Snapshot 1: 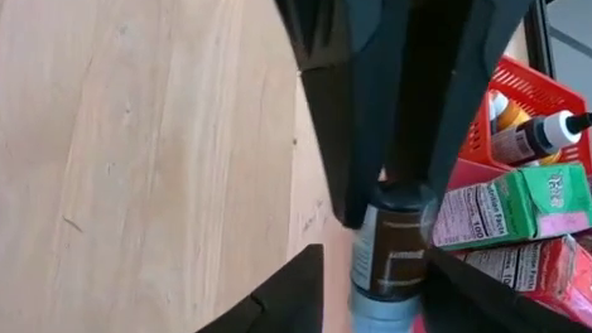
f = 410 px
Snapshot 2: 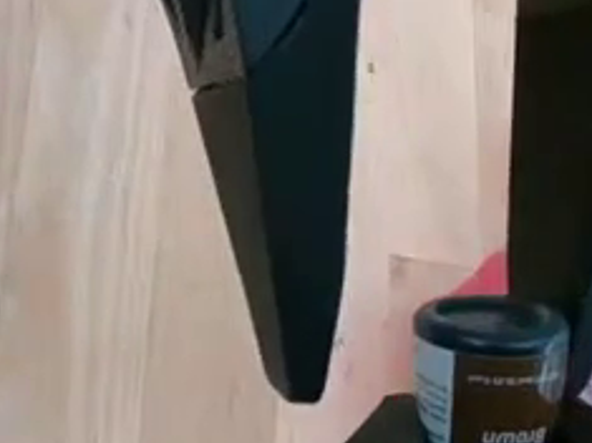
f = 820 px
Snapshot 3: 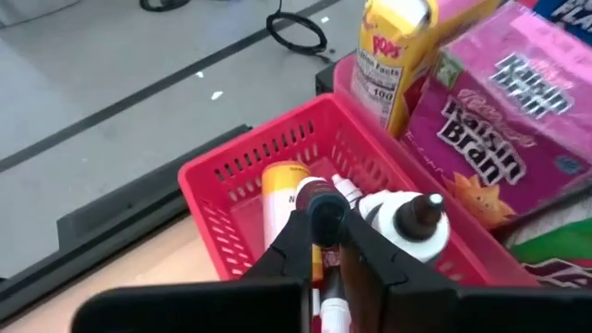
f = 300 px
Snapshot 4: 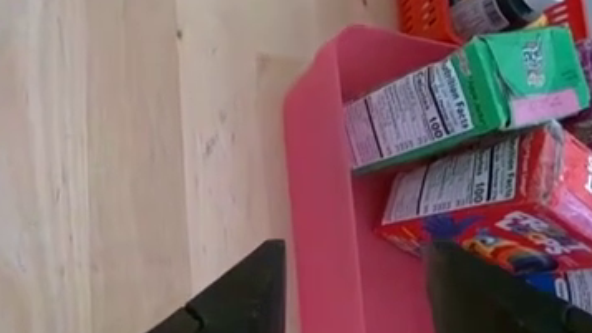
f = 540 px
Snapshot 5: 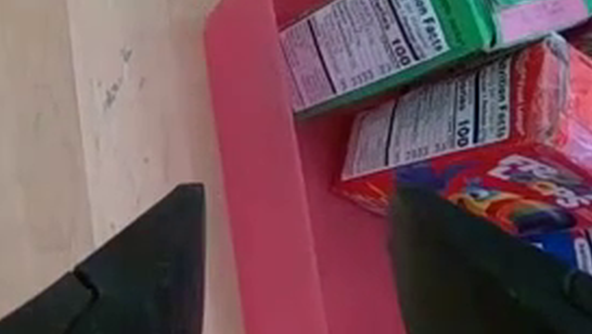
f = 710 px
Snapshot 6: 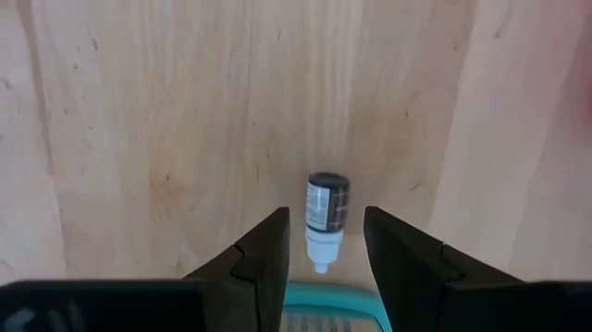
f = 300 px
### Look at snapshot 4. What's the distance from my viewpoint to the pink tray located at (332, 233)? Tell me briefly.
10.1 inches or so.

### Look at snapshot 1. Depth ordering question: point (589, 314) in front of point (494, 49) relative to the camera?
No.

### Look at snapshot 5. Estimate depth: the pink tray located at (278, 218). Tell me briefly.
Maybe 10.3 inches.

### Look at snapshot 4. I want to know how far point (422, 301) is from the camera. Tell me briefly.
About 13.2 inches.

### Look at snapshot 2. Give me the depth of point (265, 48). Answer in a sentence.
It's about 3.1 inches away.

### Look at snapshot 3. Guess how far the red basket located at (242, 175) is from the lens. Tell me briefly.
Estimated at 8.0 inches.

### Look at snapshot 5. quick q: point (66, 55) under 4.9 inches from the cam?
No.

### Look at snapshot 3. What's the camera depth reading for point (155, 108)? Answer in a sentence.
That's 52.8 inches.

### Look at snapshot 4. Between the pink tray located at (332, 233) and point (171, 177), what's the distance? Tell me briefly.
Approximately 3.4 inches.

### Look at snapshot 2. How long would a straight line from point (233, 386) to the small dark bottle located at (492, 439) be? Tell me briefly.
Approximately 8.0 inches.

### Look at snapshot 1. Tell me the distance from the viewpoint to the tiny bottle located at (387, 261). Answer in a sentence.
Its depth is about 3.4 inches.

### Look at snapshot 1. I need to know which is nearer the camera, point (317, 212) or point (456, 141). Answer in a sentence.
Point (456, 141) is closer.

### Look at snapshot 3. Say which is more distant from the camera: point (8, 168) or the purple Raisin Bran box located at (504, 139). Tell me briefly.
Point (8, 168), by depth.

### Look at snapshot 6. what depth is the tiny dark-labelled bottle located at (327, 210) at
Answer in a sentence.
It's 5.3 inches away.

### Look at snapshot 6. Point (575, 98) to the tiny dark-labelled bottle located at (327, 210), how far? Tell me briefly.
Roughly 4.9 inches in a straight line.

